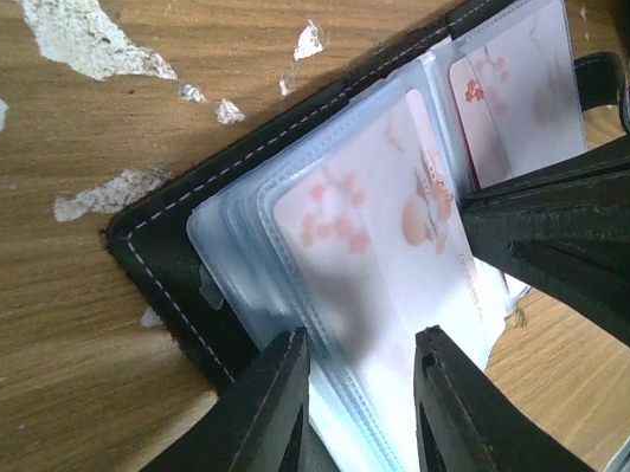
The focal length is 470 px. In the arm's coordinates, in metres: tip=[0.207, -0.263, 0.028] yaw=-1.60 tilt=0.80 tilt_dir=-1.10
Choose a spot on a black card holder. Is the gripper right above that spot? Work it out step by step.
Black card holder: pixel (148, 240)
Where the gripper would land: (346, 351)
Offset right in the image ≈ -0.035 m
Offset up in the image ≈ 0.027 m
Image right, in the arm's axes = (cos(yaw), sin(yaw)) = (cos(-1.60), sin(-1.60)) = (-0.029, -1.000)
Image up, in the arm's axes = (-sin(yaw), cos(yaw)) = (1.000, -0.029)
Move = offset right × image right + offset up × image up = -0.035 × (-0.029, -1.000) + 0.027 × (1.000, -0.029) = (0.028, 0.034) m
New position = tip + move = (0.207, -0.263) + (0.028, 0.034) = (0.235, -0.229) m
Distance to move = √(0.028² + 0.034²) = 0.044 m
Lined up (within 0.02 m)? 0.044 ≥ 0.02, so no
